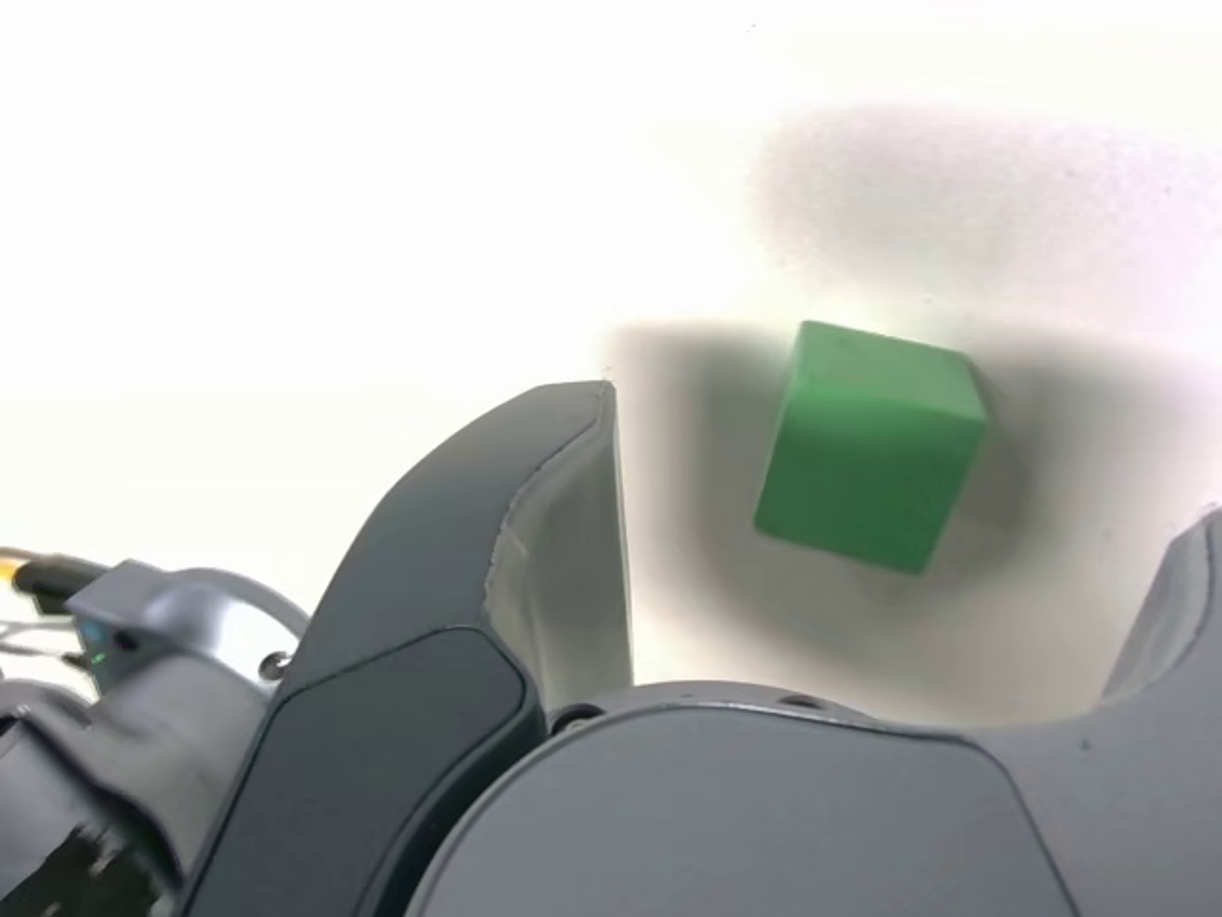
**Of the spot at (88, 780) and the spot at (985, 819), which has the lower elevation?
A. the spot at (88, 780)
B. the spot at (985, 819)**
A

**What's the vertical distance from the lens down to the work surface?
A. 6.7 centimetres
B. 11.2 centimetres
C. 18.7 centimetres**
C

